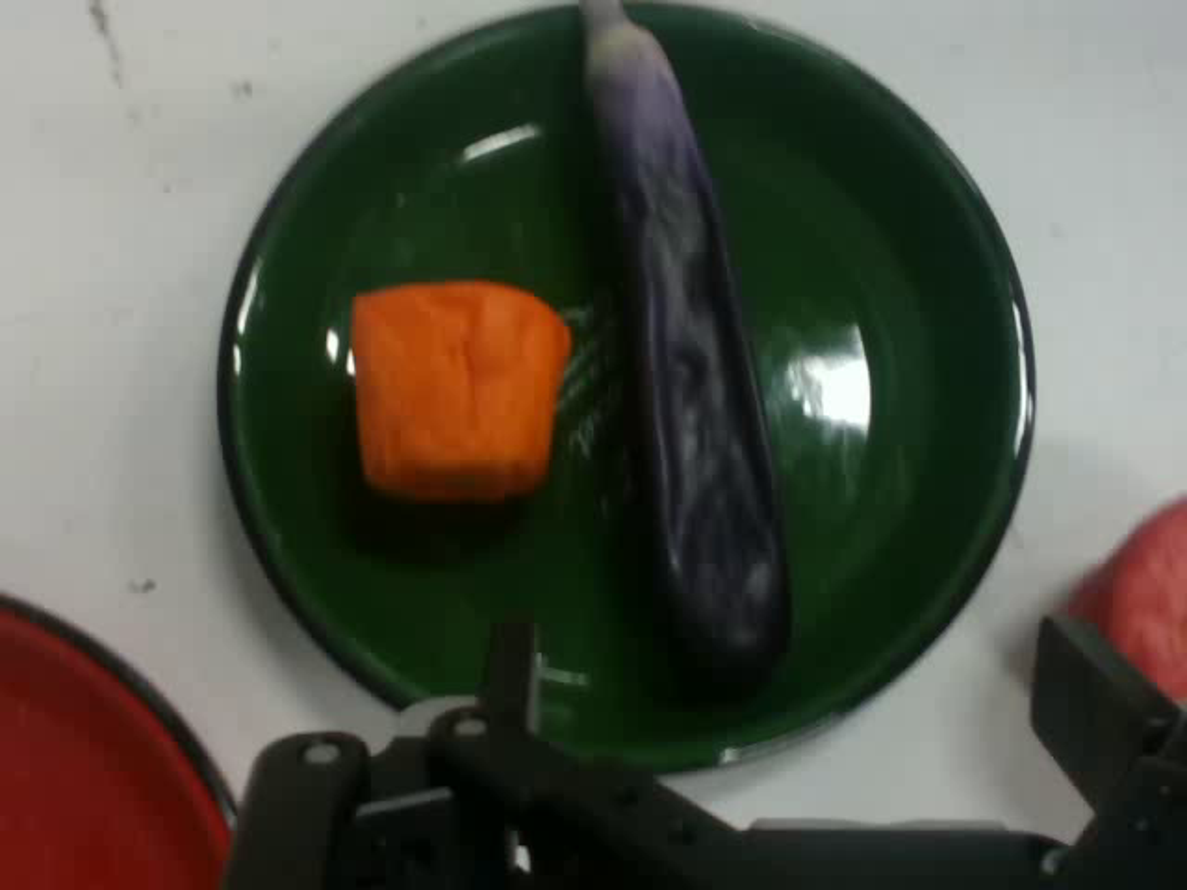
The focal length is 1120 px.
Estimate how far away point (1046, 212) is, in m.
0.348
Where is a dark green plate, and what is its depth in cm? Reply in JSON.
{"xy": [459, 171], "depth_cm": 34.2}
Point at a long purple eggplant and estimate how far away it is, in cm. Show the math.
Position in the image: (707, 453)
Endpoints: (634, 352), (746, 336)
Apparent size = sqrt((746 - 634)^2 + (352 - 336)^2) = 113 px
Physical size ≈ 3.0 cm
Distance = focal length * physical size / apparent size = 1120 * 3.0 / 113 = 29.7 cm
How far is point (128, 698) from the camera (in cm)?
29.0
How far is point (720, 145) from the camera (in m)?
0.344
